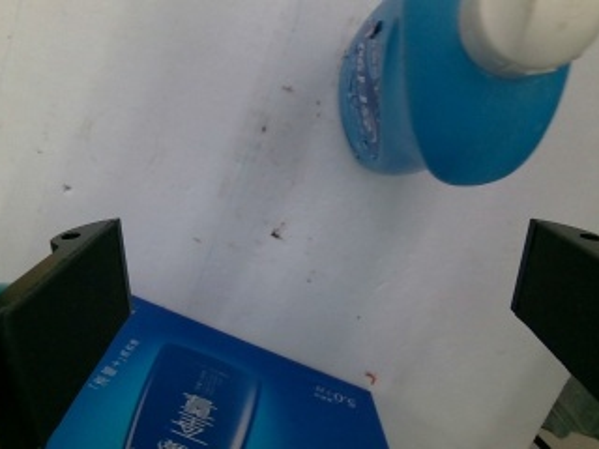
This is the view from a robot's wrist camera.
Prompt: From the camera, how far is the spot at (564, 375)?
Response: 12.8 inches

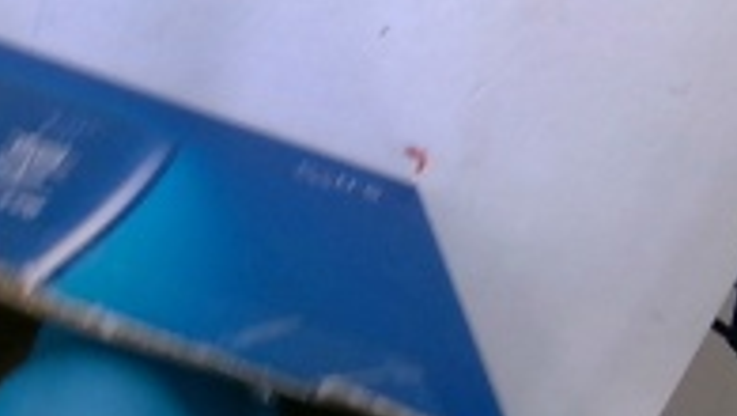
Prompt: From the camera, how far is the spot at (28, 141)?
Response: 8.3 inches

